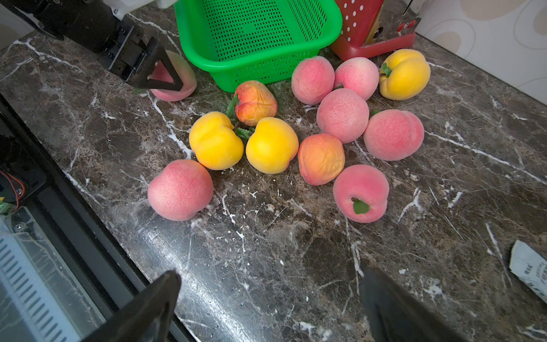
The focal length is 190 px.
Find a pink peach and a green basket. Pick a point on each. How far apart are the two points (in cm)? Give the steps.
Pink peach: pixel (394, 133), depth ≈ 28.3 cm
Green basket: pixel (244, 39), depth ≈ 42.3 cm
Difference in the image plane ≈ 32.6 cm
Depth difference = 42.3 − 28.3 = 14.0 cm
Straight-line distance = √(difference in the image plane² + depth difference²) = √(32.6² + 14.0²) = 35.5 cm
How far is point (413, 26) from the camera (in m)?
0.38
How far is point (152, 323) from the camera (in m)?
0.08
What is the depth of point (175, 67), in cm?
31.8
